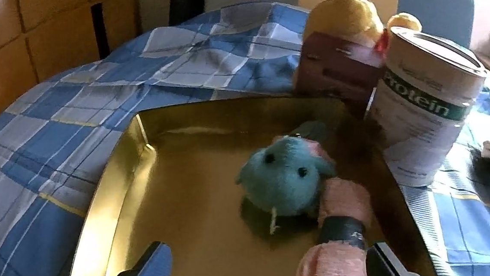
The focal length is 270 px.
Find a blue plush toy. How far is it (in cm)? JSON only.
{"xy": [281, 178], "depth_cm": 21.9}
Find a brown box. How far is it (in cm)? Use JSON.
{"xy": [336, 67], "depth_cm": 29.9}
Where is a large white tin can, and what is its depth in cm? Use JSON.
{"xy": [429, 87], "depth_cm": 21.4}
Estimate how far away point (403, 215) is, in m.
0.20
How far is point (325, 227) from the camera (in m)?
0.21
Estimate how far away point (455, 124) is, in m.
0.23
